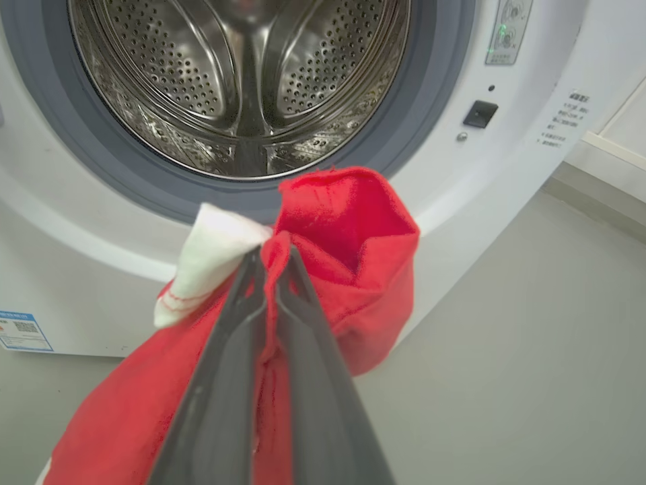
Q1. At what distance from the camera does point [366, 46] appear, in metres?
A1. 0.612 metres.

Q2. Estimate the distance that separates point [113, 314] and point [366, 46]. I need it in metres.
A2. Estimated: 0.609 metres.

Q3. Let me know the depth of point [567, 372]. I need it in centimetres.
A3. Roughly 77.6 centimetres from the viewpoint.

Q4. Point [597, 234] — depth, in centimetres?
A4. 127.6 centimetres or so.

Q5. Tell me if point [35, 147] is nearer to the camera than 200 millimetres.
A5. no

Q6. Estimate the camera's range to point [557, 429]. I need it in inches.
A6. Maybe 26.2 inches.

